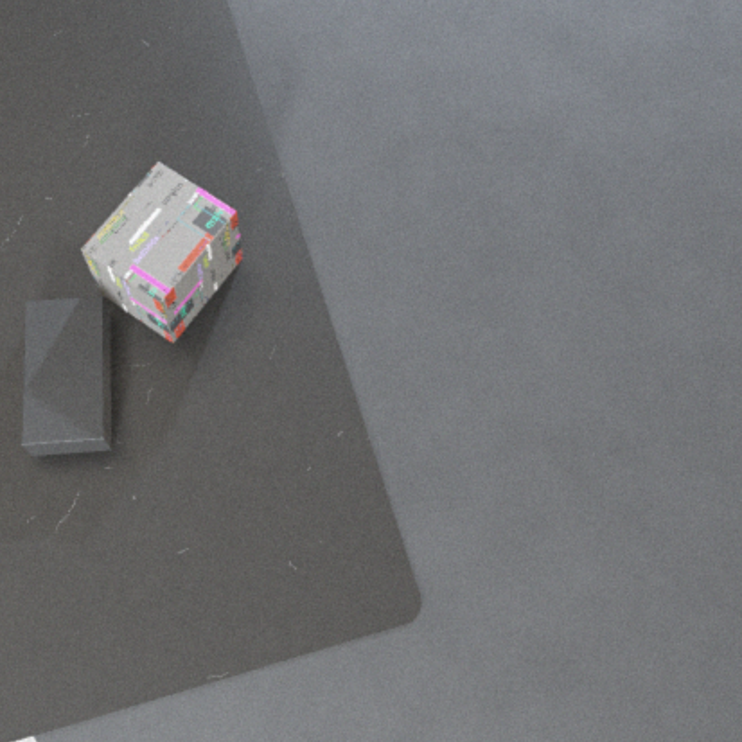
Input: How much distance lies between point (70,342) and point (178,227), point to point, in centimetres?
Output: Around 12 centimetres.
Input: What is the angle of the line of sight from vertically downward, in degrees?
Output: Around 20 degrees.
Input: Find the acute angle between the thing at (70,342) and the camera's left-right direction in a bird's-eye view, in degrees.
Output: Around 84 degrees.
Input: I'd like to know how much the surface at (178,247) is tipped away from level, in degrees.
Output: Around 0 degrees.
